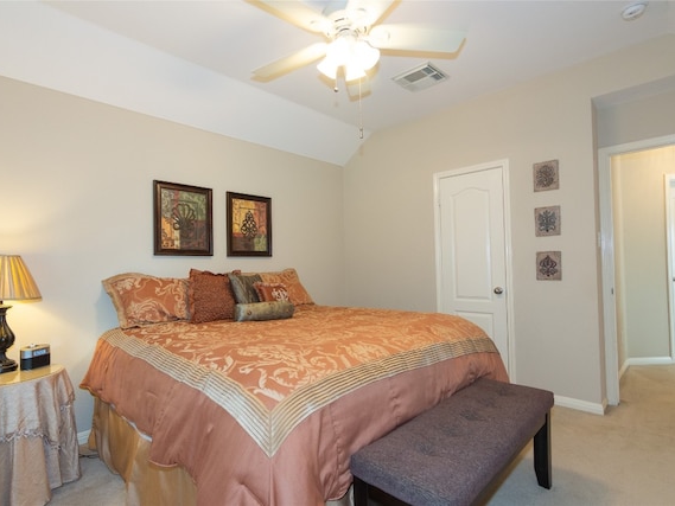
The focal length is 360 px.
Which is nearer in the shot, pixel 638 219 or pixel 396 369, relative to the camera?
pixel 396 369

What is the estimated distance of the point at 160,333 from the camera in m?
2.11

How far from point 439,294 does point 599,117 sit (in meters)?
2.07

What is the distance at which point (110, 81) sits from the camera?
2.54 m

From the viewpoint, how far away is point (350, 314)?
281 cm

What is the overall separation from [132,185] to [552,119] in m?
3.51

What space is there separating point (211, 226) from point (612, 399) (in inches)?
147

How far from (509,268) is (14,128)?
3.93 m

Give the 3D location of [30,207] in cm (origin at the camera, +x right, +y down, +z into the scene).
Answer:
(-204, -30, 229)

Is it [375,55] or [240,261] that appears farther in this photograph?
[240,261]

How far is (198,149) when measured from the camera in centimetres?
319

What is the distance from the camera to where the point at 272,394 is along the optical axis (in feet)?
3.94

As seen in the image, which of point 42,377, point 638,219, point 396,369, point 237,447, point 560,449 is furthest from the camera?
point 638,219

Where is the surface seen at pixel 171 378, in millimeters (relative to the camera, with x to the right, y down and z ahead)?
(-727, 550, 1531)

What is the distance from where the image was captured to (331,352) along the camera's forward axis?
1540mm

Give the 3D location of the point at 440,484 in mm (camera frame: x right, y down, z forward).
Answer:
(318, 715, 1109)

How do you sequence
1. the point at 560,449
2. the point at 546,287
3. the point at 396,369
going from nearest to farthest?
the point at 396,369 < the point at 560,449 < the point at 546,287

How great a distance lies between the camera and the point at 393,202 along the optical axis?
4.13m

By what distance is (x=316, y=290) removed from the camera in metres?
4.21

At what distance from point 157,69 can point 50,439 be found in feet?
8.24

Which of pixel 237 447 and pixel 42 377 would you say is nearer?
pixel 237 447

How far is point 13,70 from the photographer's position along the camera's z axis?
86.8 inches

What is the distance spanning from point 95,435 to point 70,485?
1.18 ft
